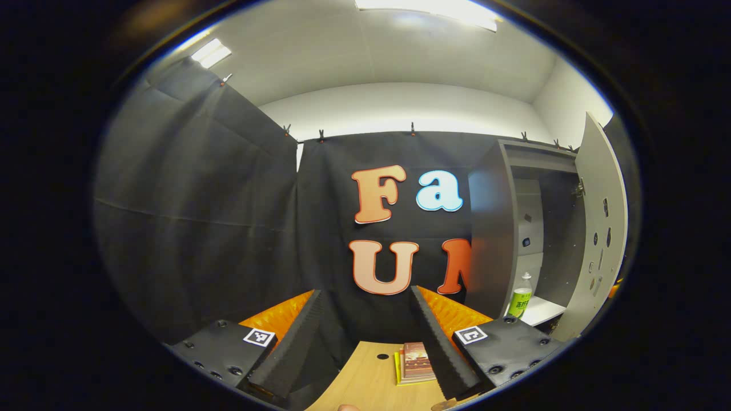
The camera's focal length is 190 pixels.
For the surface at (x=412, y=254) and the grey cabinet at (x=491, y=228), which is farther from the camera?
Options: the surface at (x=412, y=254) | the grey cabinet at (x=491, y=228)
the surface at (x=412, y=254)
